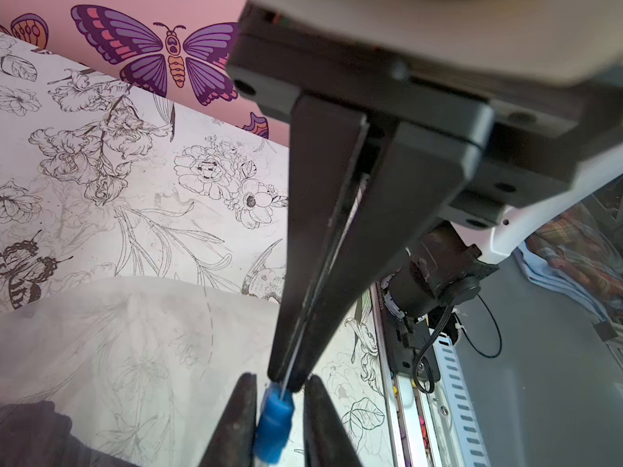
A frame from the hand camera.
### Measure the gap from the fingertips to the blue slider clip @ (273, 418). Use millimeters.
~9 millimeters.

